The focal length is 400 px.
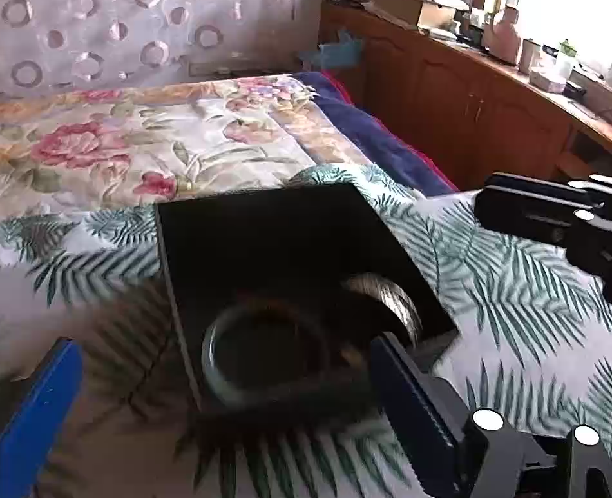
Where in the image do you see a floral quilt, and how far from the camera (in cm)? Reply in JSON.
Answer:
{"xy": [111, 154], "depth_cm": 84.5}

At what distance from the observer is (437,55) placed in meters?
1.435

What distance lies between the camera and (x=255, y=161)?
2.977ft

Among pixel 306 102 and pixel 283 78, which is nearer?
pixel 306 102

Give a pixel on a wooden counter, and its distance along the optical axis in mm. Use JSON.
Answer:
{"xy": [485, 102], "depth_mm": 1312}

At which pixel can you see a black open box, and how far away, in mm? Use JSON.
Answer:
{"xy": [279, 244], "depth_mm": 256}

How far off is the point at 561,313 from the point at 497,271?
7.2 cm

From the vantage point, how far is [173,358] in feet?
0.672

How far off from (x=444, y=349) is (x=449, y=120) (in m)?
1.519

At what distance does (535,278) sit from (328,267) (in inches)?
7.77

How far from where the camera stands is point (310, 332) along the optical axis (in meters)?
0.227

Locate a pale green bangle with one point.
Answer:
(227, 368)

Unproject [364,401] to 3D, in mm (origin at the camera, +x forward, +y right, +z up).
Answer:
(192, 32, -77)

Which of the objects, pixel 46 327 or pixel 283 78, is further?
pixel 283 78

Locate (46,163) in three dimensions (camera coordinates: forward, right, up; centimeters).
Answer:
(77.1, -60.2, 20.1)

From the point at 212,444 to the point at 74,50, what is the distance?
6.400 feet

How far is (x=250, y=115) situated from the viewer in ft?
3.640

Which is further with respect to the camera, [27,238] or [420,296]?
[27,238]

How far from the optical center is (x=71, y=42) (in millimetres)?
1432

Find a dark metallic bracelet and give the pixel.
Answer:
(388, 297)

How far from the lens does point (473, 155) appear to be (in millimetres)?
1438

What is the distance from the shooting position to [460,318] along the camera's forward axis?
0.263 metres
